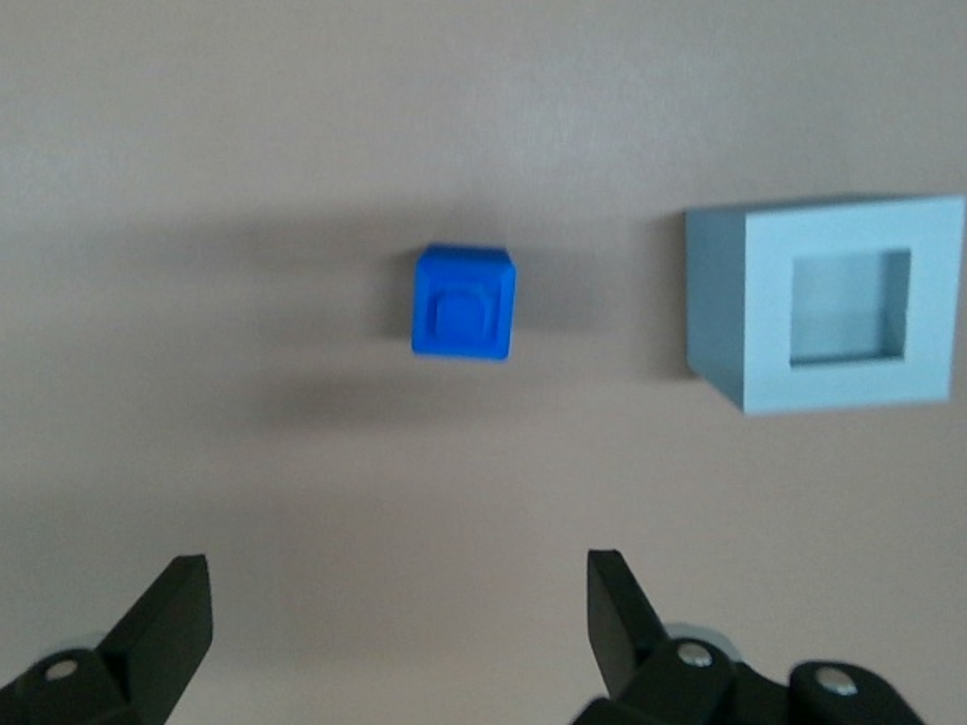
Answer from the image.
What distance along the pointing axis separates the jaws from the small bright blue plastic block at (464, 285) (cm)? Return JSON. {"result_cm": 13.8}
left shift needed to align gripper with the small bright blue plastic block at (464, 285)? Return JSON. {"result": false}
